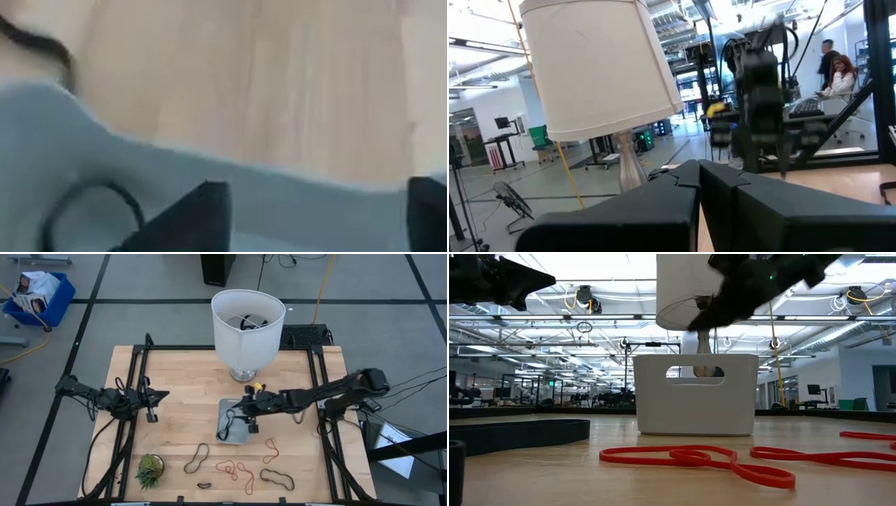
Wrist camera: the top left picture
Who is nearer to the camera, the point at (160, 196) or the point at (228, 114)?
Answer: the point at (160, 196)
The point at (160, 196) from the point at (381, 107), distance in inches?
Answer: ~5.8 inches
Which of the two, the point at (279, 226) or the point at (261, 27), is further from the camera?
Answer: the point at (261, 27)
How far does the camera sit from the point at (381, 107) in inches?
Answer: ~12.4 inches
